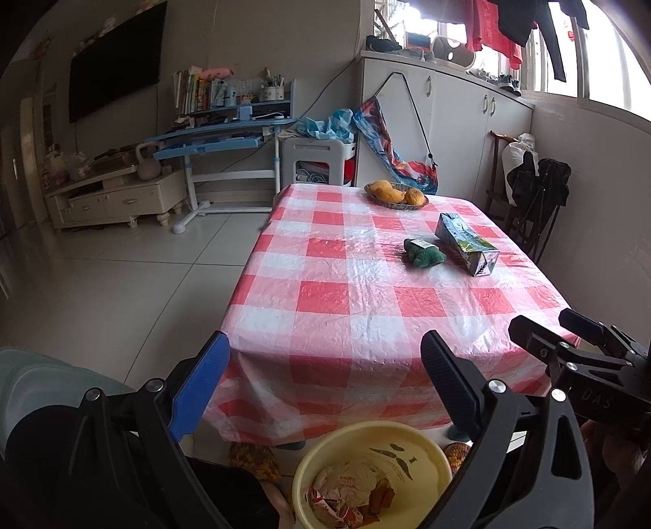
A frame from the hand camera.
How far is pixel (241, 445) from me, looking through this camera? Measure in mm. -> 414 millimetres.
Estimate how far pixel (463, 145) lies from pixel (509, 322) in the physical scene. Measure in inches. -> Close to 54.8 inches.
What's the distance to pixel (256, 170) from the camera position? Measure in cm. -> Estimated at 150.4 centimetres.
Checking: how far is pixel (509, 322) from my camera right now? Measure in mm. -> 242 millimetres.
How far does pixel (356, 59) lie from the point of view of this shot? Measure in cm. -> About 111.9 centimetres.
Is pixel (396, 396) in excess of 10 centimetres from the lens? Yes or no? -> Yes.
